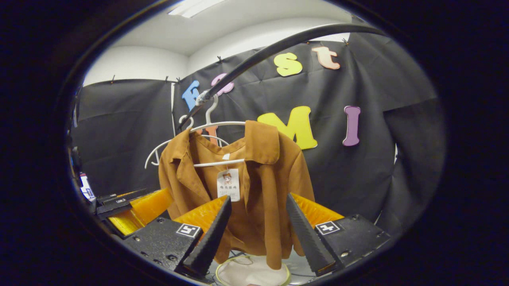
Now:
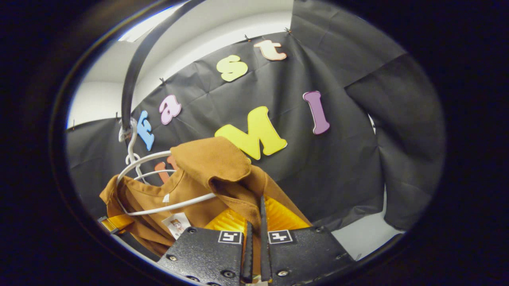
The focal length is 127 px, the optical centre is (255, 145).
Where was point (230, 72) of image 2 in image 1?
[286, 68]
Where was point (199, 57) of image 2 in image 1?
[258, 46]
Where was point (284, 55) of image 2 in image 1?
[337, 65]
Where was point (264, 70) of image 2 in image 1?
[317, 74]
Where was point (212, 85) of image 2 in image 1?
[266, 75]
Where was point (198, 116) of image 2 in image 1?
[247, 98]
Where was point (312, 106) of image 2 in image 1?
[349, 119]
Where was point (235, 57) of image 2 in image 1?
[292, 56]
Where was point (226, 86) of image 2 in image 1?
[279, 79]
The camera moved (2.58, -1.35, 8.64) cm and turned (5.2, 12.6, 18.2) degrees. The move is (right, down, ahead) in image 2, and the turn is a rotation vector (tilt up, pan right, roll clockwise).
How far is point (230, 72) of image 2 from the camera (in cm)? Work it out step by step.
In image 1: (286, 68)
Lens distortion: too large to triangulate
Depth ≈ 70.6 cm
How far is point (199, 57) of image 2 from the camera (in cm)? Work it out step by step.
In image 1: (258, 46)
Lens distortion: too large to triangulate
Depth ≈ 71.2 cm
